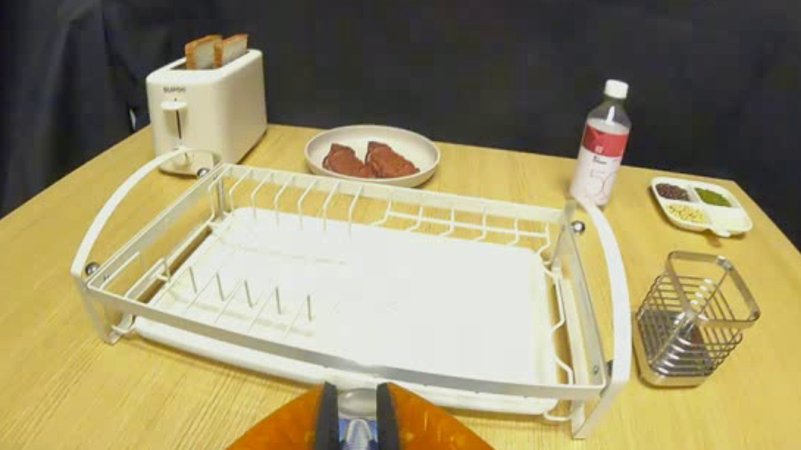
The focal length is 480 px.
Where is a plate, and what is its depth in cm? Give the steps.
Position in the image: (415, 147)
Opposite edges: (308, 146), (439, 161)
Apparent size = sqrt((439 - 308)**2 + (161 - 146)**2) = 132 px
Actual size ~ 19.3 cm
Distance from the camera = focal length * actual size / apparent size = 480 * 19.3 / 132 = 70.2 cm
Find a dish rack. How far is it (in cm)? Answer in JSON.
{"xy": [349, 284], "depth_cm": 42.4}
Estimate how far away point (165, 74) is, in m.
0.577
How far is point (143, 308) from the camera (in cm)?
29.5
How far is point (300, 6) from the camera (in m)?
0.811
